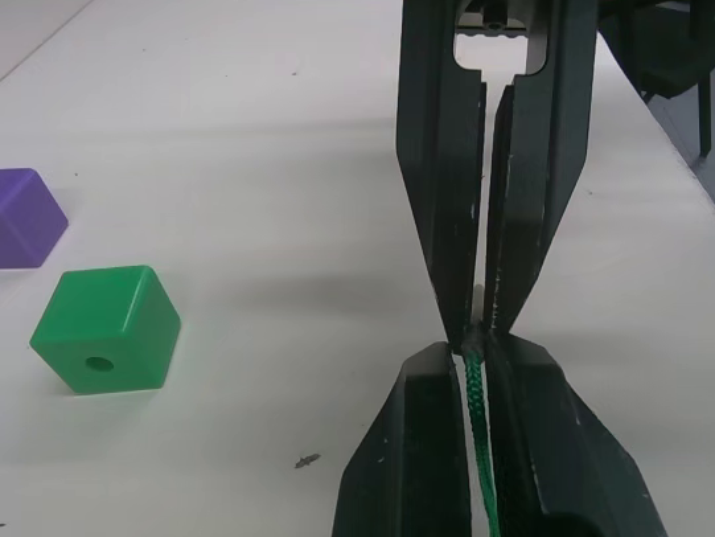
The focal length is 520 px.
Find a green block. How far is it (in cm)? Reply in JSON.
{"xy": [107, 331], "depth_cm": 14.8}
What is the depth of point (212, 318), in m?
0.187
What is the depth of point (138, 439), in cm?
15.5
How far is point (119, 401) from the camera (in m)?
0.164
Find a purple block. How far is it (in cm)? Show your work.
Position in the image: (33, 222)
Endpoints: (33, 169), (33, 266)
Span in pixels = 266 - 169 = 97 px
True span ~ 3.9 cm
Distance from the camera = focal length * true span / span in pixels = 520 * 3.9 / 97 = 20.9 cm
